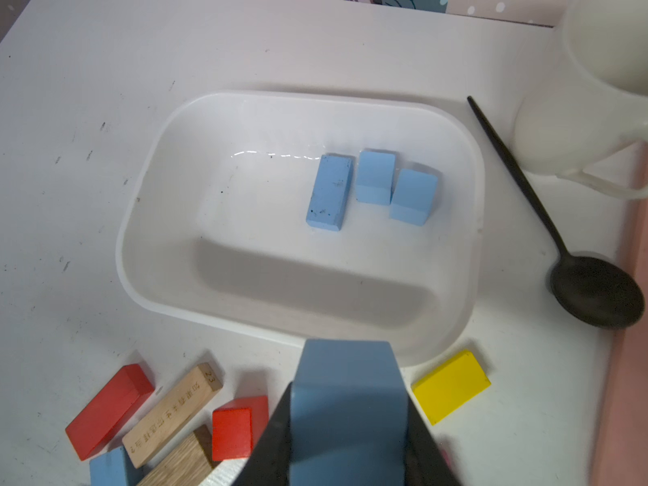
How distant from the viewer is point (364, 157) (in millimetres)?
222

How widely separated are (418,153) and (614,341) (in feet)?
0.631

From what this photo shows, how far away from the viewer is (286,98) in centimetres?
21.1

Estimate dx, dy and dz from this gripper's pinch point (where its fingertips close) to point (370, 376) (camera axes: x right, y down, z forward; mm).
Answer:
(5, -15, -20)

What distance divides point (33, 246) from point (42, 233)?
15 millimetres

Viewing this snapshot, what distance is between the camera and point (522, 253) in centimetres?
20.9

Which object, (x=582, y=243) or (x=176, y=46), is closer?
(x=582, y=243)

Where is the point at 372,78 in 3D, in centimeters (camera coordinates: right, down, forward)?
(5.1, -15.9, 27.8)

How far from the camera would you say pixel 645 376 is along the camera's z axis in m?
0.171

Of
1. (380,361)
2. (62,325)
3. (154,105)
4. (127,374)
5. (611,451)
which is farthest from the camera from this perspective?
(154,105)

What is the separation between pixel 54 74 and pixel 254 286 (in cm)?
38.4

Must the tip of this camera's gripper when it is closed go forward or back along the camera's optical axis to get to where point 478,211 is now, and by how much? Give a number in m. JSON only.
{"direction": "forward", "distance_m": 0.065}

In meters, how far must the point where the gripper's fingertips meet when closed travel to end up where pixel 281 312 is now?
0.148

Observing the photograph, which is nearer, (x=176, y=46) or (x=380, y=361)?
(x=380, y=361)

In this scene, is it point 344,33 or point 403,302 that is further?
point 344,33

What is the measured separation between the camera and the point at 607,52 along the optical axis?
0.168 m

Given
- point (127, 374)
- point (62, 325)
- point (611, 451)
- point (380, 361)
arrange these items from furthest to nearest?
point (62, 325) > point (127, 374) > point (611, 451) > point (380, 361)

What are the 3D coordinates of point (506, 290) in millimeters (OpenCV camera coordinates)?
(144, 35, 205)

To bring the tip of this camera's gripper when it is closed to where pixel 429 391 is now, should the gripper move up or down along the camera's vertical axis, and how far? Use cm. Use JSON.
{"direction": "down", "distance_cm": 4.9}

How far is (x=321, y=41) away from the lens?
0.303m

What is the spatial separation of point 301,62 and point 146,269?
0.246m

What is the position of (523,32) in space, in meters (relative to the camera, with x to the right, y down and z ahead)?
(0.201, -0.198, 0.257)

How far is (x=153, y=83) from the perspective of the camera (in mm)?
336

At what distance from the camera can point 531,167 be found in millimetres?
213

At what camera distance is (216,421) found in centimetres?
19.8

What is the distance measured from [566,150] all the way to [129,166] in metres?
0.399

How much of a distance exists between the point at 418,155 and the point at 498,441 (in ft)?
0.669
